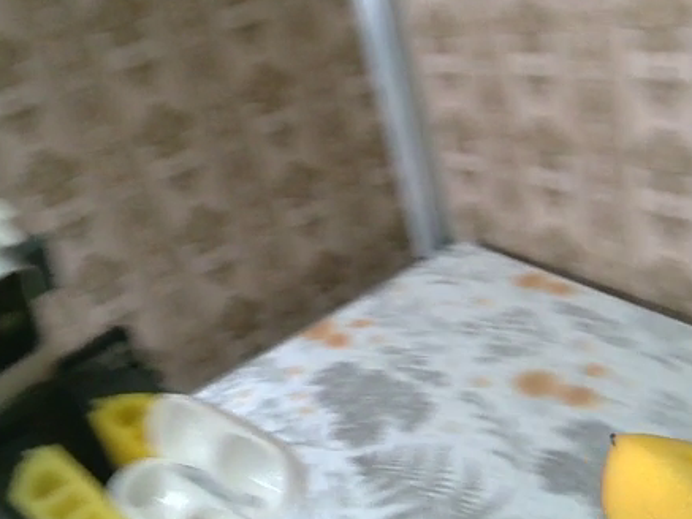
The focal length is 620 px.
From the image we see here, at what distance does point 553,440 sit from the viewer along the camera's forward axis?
0.554m

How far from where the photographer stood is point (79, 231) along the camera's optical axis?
2.291 feet

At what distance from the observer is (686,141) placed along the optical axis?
571 millimetres

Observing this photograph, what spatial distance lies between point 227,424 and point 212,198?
0.622 metres

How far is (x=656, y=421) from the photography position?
546mm

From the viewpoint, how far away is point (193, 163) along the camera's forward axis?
29.44 inches

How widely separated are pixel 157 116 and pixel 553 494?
56.0cm

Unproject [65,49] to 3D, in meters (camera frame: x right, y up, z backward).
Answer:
(-0.304, 0.228, -0.636)

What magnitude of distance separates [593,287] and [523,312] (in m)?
0.093

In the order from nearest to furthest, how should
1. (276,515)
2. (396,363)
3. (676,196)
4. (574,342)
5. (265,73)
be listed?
(276,515) < (676,196) < (574,342) < (396,363) < (265,73)

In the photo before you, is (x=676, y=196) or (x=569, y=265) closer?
(x=676, y=196)

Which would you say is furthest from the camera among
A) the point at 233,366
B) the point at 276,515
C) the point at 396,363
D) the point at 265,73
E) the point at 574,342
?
the point at 233,366

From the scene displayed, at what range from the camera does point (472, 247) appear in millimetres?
880

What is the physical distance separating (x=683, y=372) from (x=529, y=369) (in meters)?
0.132

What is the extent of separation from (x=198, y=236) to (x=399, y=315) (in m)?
0.272

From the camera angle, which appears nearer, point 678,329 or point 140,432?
point 140,432

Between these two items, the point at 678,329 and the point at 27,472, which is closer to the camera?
the point at 27,472

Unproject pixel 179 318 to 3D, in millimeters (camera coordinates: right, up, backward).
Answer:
(-217, -77, -795)

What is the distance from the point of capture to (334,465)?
1.931ft

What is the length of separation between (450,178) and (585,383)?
0.378 meters

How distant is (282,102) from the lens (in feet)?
2.578

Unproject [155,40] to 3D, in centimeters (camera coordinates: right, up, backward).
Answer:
(-21.8, 25.2, -68.3)

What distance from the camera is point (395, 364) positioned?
697mm
